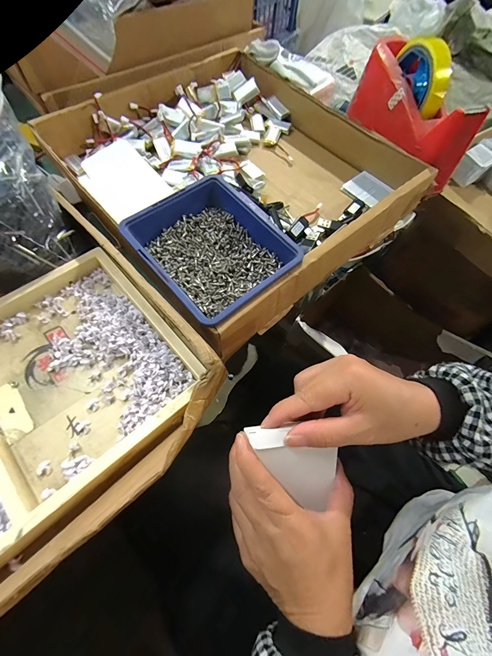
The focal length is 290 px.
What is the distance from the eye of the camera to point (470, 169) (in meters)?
0.630

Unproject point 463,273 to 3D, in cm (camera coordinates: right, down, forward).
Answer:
(49.7, -12.4, 67.0)

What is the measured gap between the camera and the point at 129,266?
0.271m

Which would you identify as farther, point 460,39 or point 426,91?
point 460,39

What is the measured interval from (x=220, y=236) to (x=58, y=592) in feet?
3.408

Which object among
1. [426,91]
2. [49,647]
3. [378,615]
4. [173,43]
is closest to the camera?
[378,615]

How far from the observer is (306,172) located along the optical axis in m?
0.421

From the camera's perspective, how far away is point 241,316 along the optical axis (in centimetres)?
25.3

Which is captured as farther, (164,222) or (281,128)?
(281,128)

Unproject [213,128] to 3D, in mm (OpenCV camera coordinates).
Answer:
(-47, -283, 416)

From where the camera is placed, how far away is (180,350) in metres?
0.263

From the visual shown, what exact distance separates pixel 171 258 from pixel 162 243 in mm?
20

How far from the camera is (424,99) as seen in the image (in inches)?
14.50

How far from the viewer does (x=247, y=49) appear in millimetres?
458

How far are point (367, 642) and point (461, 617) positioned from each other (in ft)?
0.212

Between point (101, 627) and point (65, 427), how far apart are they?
0.915 metres

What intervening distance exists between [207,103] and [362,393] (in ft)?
1.527

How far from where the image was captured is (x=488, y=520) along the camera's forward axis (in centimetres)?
19.6

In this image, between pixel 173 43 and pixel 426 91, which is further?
pixel 173 43

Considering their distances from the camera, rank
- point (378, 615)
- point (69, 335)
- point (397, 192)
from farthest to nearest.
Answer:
point (397, 192)
point (69, 335)
point (378, 615)

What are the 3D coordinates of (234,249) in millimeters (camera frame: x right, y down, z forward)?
(-12, -84, 314)

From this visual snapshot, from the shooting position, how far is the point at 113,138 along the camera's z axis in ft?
1.334

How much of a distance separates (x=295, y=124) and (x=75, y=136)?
319mm
